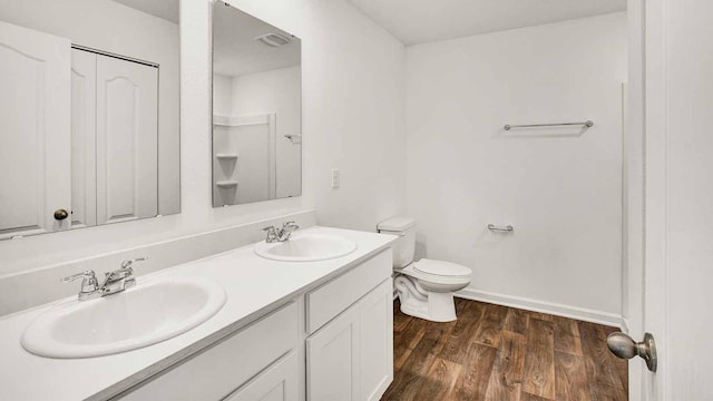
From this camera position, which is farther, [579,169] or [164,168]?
[579,169]

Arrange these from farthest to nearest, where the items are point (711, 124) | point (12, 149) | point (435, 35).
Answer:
1. point (435, 35)
2. point (12, 149)
3. point (711, 124)

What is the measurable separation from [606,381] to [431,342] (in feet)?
3.21

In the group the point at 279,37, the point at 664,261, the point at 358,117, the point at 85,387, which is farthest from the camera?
the point at 358,117

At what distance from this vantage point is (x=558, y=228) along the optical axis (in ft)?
9.13

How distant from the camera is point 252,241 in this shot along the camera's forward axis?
1.61 metres

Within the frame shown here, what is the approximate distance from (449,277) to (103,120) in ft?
7.37

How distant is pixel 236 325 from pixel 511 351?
6.60ft

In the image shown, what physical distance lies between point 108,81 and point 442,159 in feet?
8.65

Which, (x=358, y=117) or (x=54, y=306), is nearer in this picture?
(x=54, y=306)

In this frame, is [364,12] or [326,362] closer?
[326,362]

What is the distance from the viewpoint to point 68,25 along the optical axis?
101 cm

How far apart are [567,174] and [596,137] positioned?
0.33 m

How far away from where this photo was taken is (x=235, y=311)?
892 millimetres

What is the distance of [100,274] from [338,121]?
5.15 ft

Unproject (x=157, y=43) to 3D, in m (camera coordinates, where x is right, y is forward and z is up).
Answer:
(-0.71, 1.23, 0.56)

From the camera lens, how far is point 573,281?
2.76m

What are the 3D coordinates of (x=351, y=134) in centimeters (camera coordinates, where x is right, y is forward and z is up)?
(-4, 243, 47)

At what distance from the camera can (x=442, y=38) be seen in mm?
3072

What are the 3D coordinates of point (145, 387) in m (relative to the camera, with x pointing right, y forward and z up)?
(-0.41, 0.67, -0.36)

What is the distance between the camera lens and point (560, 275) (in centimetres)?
280

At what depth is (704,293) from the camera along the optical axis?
40 centimetres

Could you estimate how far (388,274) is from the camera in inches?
67.7
